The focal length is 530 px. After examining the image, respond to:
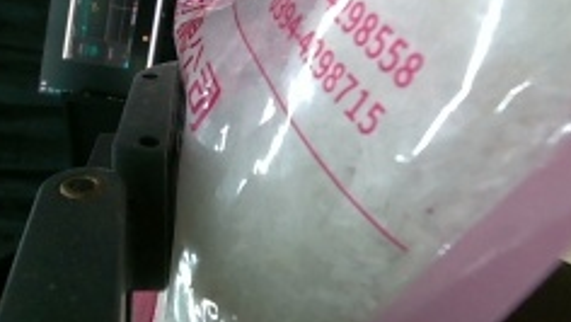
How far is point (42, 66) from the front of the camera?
1436mm

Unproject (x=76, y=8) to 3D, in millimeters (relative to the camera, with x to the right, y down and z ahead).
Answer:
(-597, -434, 1404)

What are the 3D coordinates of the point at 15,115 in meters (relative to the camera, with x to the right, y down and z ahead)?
(-0.932, -0.154, 1.699)

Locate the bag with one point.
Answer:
(448, 61)

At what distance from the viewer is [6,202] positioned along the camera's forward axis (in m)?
1.779

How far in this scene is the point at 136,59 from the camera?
1465 mm

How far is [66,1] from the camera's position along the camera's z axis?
55.00 inches

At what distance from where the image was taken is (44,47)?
1423 mm

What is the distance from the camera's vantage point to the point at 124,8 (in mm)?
1419

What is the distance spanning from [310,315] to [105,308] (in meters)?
0.026

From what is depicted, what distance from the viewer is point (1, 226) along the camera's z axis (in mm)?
1800

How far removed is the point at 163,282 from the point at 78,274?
30 mm

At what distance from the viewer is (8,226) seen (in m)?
1.805
